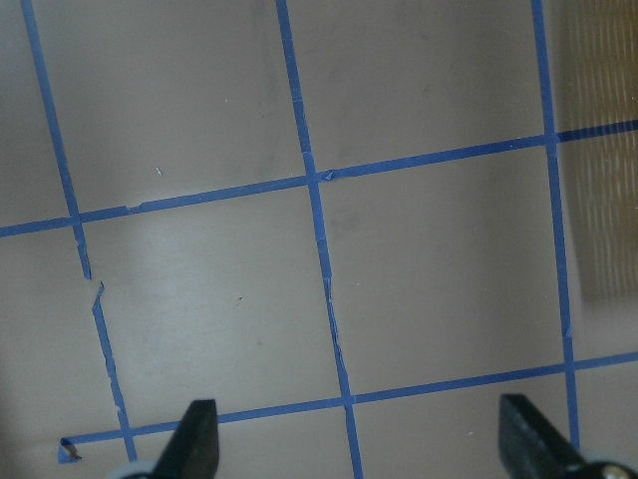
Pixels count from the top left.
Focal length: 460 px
Seen from the camera, point [594, 454] lies at a depth of 50.5 centimeters.
The photo places point [272, 139] at a depth of 45.4 centimeters.
The depth at point [578, 300] is 47.8 centimeters.
Point [273, 189] sits 46.2 centimeters from the camera.
From where the picture was taken, point [122, 52] is about 44.3 centimeters away.
Measured from the camera, point [218, 227] is 46.9 centimeters away.
The distance separating point [578, 300] and point [218, 227] is roughly 37.8 centimeters.
